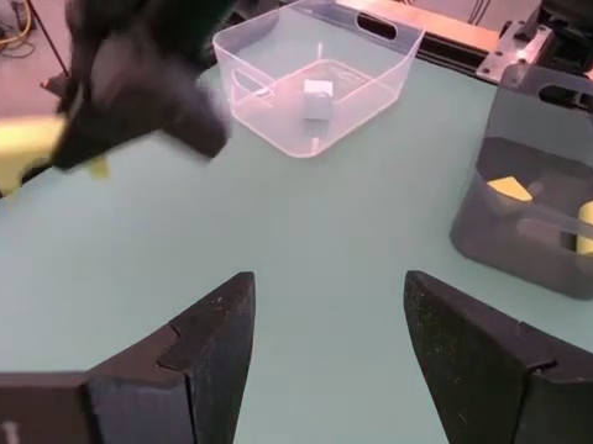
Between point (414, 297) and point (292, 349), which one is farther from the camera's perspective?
point (292, 349)

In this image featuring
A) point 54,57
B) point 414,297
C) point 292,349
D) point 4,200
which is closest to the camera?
point 414,297

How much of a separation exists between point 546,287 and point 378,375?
0.157 metres

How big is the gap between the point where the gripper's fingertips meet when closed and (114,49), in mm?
112

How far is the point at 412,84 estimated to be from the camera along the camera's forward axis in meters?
0.481

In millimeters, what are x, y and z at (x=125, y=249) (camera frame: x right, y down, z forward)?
(-139, 23, 322)

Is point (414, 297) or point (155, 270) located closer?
point (414, 297)

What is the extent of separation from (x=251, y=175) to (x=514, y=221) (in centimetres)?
22.4

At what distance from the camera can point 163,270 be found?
1.022 ft

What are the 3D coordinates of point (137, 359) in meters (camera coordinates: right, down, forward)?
(-0.024, 0.021, 0.061)

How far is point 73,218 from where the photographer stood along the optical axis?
0.338m

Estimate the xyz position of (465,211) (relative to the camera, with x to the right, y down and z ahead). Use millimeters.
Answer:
(131, -8, 312)

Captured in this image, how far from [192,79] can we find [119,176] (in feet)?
0.852

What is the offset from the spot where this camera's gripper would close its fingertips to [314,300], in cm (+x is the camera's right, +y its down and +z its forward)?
(0.4, 3.9, 19.2)

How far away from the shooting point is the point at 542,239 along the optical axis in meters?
0.281

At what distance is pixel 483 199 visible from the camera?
0.285 m

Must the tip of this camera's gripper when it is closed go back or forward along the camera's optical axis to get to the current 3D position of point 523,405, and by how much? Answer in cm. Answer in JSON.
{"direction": "back", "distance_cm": 5.0}

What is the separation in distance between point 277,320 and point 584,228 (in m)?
0.211

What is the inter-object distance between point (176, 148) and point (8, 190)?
191 mm

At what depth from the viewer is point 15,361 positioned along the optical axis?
261 mm

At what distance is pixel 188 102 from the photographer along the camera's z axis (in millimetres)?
144

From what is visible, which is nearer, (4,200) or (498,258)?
(498,258)

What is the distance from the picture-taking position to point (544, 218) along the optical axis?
0.266 meters

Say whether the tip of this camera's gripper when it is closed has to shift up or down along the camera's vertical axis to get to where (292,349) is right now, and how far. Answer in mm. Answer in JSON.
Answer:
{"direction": "down", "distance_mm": 69}

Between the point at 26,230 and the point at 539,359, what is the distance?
14.75 inches

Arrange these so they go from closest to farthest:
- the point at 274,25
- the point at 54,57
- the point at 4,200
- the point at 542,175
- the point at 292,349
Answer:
the point at 292,349, the point at 4,200, the point at 542,175, the point at 274,25, the point at 54,57

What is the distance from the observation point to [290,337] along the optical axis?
28.3 cm
